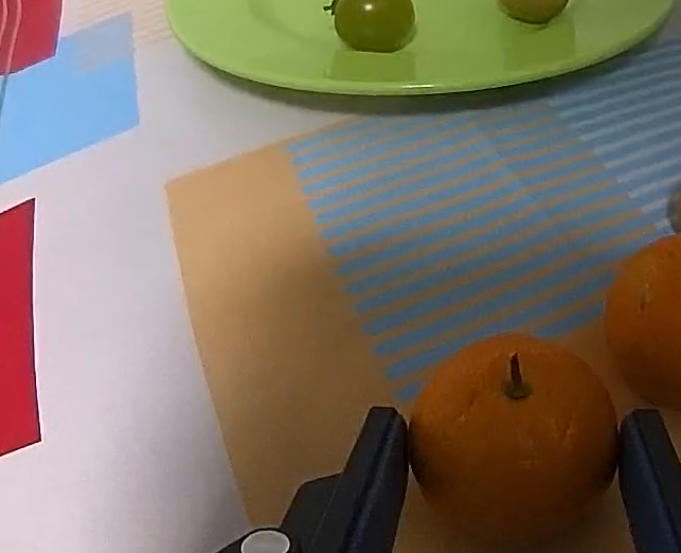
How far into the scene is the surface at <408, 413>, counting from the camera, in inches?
The camera sees the surface at <408, 413> at a depth of 5.7 inches.
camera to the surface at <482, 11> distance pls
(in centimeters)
Relative to the camera, the surface at <482, 11> sits at a depth of 23.6 centimeters.
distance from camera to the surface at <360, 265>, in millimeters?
The surface at <360, 265> appears at a camera distance of 173 millimeters.
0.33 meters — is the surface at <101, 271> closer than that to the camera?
yes
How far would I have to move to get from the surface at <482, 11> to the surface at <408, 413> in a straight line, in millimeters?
The Euclidean distance from the surface at <482, 11> to the surface at <408, 413> measures 167 millimeters.
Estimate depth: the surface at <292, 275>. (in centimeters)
The distance between the lens and the surface at <292, 275> is 17.4 centimeters.
